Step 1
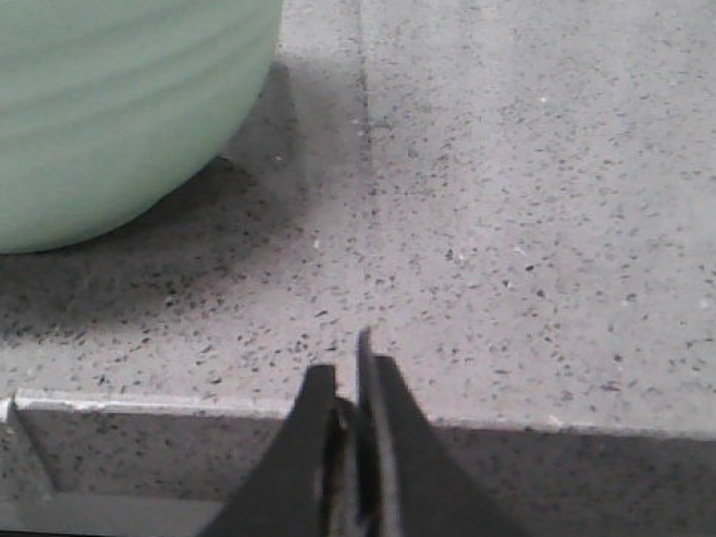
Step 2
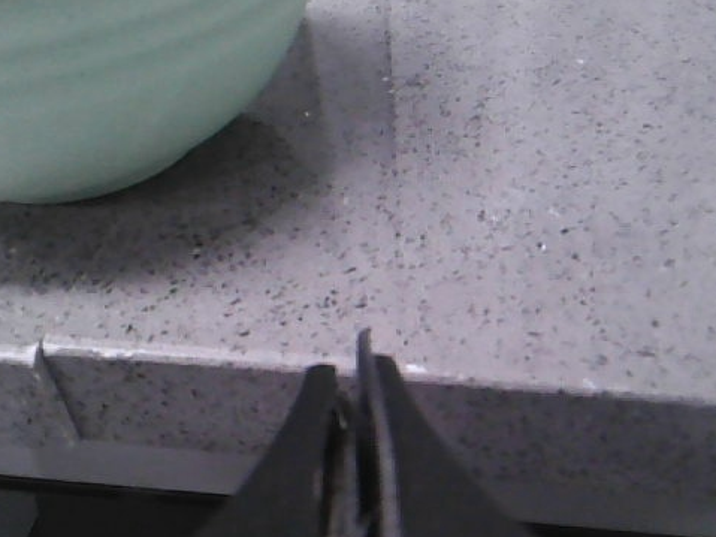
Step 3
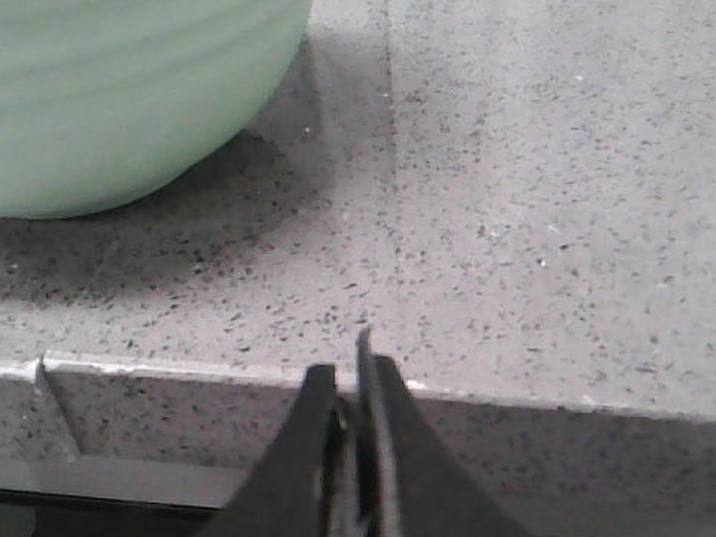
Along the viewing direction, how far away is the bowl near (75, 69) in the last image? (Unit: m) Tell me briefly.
0.162 m.
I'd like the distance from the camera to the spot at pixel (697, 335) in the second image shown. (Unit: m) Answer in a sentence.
I'd say 0.181 m.
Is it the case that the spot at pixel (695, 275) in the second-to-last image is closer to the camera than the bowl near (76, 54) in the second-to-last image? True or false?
false
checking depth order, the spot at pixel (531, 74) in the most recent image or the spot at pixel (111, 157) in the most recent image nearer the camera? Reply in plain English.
Looks like the spot at pixel (111, 157) in the most recent image.
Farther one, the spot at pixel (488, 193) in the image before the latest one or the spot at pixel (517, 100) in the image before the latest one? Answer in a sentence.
The more distant is the spot at pixel (517, 100) in the image before the latest one.
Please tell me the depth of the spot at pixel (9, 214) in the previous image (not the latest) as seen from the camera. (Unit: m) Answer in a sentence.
It's roughly 0.232 m from the lens.
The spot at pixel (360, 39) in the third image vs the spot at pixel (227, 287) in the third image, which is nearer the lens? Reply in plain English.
Looks like the spot at pixel (227, 287) in the third image.
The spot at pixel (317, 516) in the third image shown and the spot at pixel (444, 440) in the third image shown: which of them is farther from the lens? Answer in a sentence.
The more distant is the spot at pixel (444, 440) in the third image shown.
